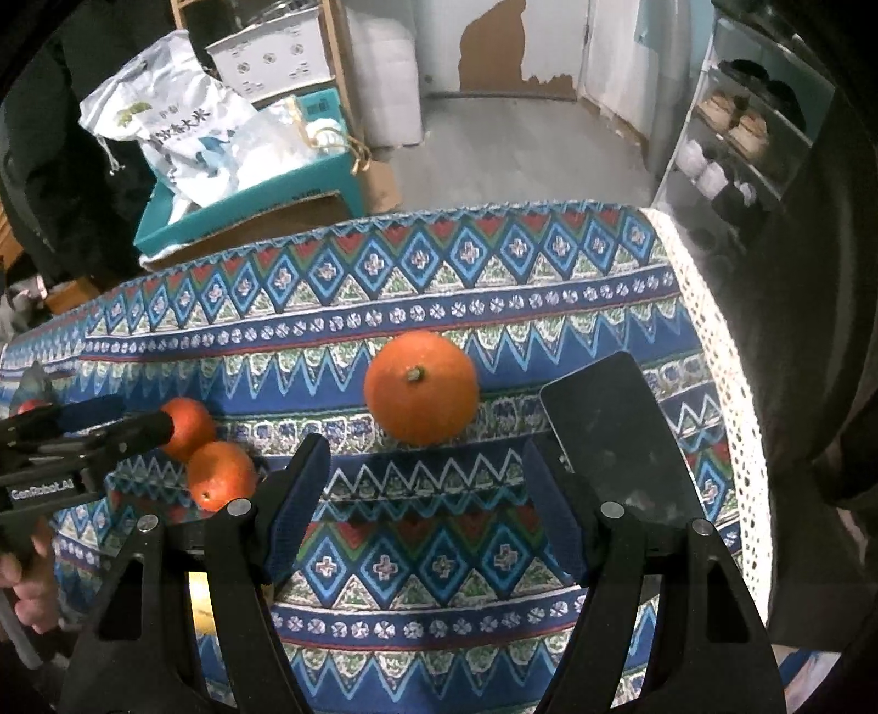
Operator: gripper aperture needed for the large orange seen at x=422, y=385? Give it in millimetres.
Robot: 61 millimetres
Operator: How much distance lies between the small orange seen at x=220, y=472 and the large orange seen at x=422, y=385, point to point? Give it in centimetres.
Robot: 12.9 centimetres
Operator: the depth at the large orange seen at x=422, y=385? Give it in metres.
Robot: 0.165 metres
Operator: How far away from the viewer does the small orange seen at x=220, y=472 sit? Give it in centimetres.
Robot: 16.4 centimetres
